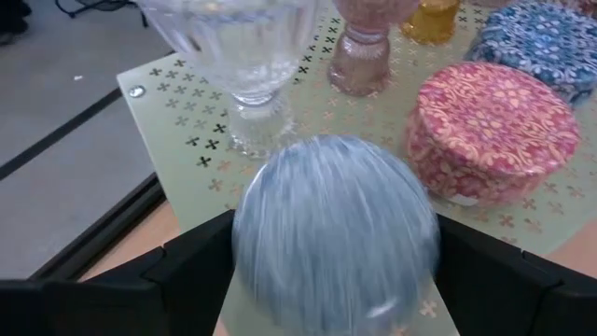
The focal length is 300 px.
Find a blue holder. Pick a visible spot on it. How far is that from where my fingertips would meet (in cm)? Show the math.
Where the fingertips would meet: at (329, 223), depth ~ 11.0 cm
Blue holder: at (337, 247), depth ~ 8.0 cm
Ahead = object depth - fingertip depth = 8.0 - 11.0 = -3.0 cm
Right of the fingertips ~ -0.1 cm
Down from the fingertips ~ 0.1 cm
Total distance = sqrt(ahead**2 + right**2 + down**2) = sqrt((-3.0)**2 + (-0.1)**2 + 0.1**2) = 3.0 cm
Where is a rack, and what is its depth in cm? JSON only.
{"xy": [187, 121], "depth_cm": 16.8}
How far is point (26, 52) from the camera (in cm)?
167.6
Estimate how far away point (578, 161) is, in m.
0.15
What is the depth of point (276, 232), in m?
0.08
